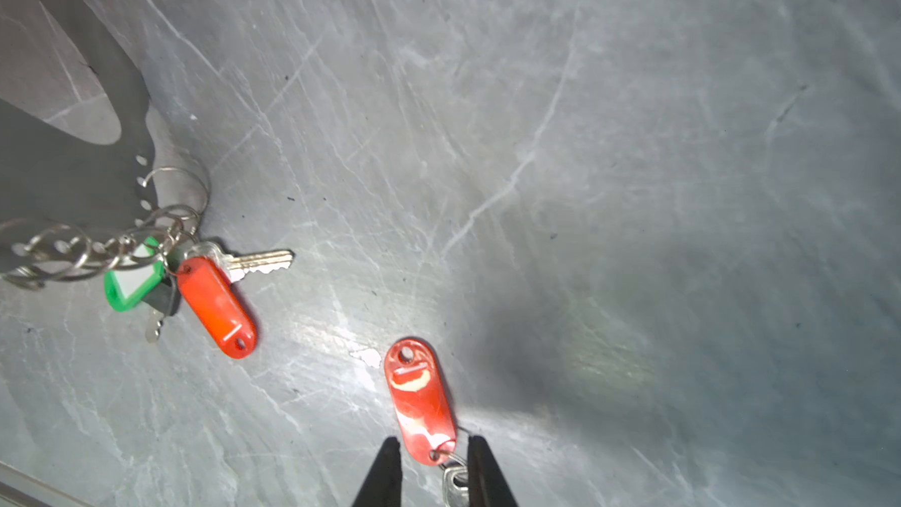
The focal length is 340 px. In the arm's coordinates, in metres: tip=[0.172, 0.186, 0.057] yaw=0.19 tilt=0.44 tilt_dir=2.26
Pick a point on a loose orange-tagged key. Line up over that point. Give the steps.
Loose orange-tagged key: at (419, 396)
Going straight down, the gripper lands at: (454, 381)
Offset right in the image ≈ -0.014 m
Offset up in the image ≈ -0.005 m
Image right, in the arm's axes = (cos(yaw), sin(yaw)) = (cos(0.19), sin(0.19)) = (0.982, 0.189)
Image up, in the arm's axes = (-sin(yaw), cos(yaw)) = (-0.189, 0.982)
Move = offset right × image right + offset up × image up = -0.014 × (0.982, 0.189) + (-0.005) × (-0.189, 0.982) = (-0.013, -0.008) m
Goal = tip + move = (0.172, 0.186) + (-0.013, -0.008) = (0.159, 0.178) m
Length of the move = √((-0.013)² + (-0.008)²) = 0.015 m
Already lined up (within 0.02 m)? 0.015 < 0.02, so yes
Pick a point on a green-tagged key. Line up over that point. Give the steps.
Green-tagged key: at (132, 281)
Going straight down, the gripper lands at: (454, 381)
Offset right in the image ≈ -0.151 m
Offset up in the image ≈ 0.036 m
Image right, in the arm's axes = (cos(yaw), sin(yaw)) = (cos(0.19), sin(0.19)) = (0.982, 0.189)
Image up, in the arm's axes = (-sin(yaw), cos(yaw)) = (-0.189, 0.982)
Move = offset right × image right + offset up × image up = -0.151 × (0.982, 0.189) + 0.036 × (-0.189, 0.982) = (-0.155, 0.007) m
Goal = tip + move = (0.172, 0.186) + (-0.155, 0.007) = (0.017, 0.193) m
Length of the move = √((-0.155)² + 0.007²) = 0.155 m
Already lined up (within 0.02 m)? 0.155 ≥ 0.02, so no
